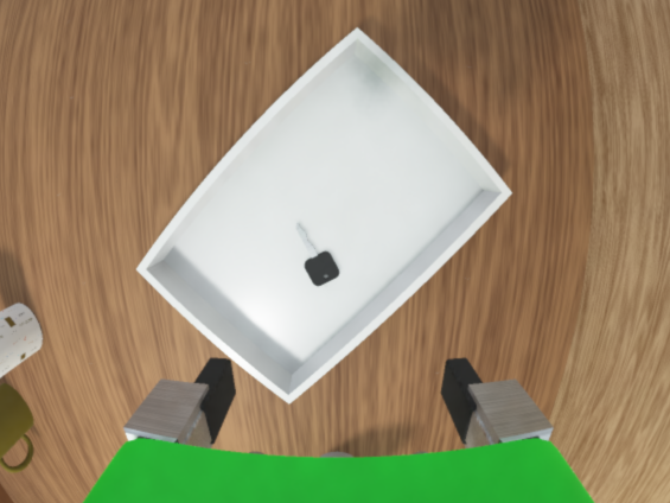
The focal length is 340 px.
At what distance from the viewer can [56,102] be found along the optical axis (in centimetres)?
25.9

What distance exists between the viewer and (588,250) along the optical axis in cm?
30.2

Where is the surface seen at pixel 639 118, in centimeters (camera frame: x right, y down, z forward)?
(27.3, -12.1, 20.7)

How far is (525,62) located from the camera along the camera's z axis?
0.263 meters

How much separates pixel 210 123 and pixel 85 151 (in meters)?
0.142

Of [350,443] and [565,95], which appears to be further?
[350,443]

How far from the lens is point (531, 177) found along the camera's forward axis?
0.941ft

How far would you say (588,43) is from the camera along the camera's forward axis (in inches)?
9.84

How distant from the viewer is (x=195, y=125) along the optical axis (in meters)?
0.273

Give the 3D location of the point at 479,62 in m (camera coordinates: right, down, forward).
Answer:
(0.132, -0.174, 0.264)

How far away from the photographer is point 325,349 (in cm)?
30.5

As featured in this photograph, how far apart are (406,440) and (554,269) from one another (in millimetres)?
249

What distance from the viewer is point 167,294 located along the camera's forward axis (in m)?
0.265

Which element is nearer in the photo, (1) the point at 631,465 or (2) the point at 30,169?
(1) the point at 631,465

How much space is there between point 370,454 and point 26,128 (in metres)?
0.550

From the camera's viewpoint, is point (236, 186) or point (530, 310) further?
point (530, 310)

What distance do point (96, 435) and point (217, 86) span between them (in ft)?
1.525
